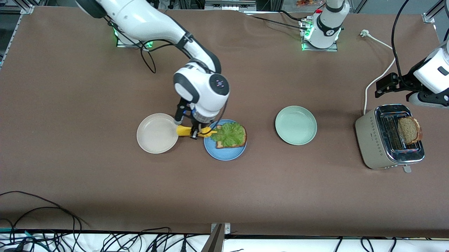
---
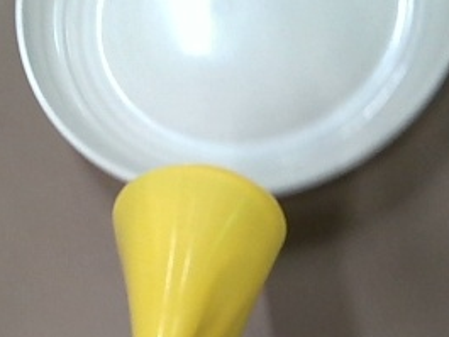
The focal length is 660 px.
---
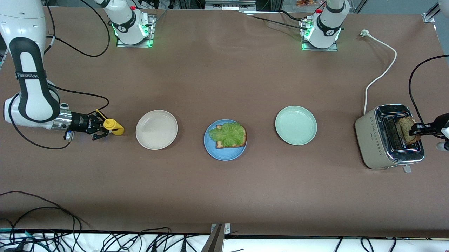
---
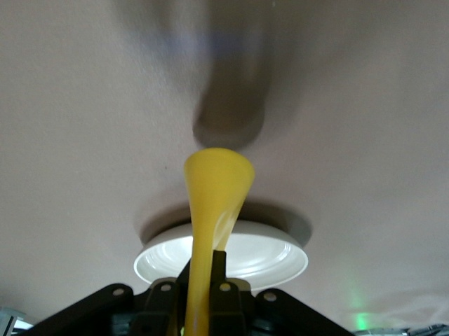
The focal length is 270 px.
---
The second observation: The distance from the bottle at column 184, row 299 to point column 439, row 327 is 15 cm.
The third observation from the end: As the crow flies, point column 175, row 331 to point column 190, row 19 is 20 cm.
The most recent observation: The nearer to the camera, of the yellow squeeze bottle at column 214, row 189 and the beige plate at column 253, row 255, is the yellow squeeze bottle.
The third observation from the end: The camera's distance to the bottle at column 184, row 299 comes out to 14 cm.
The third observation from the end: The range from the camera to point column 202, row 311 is 14 cm.
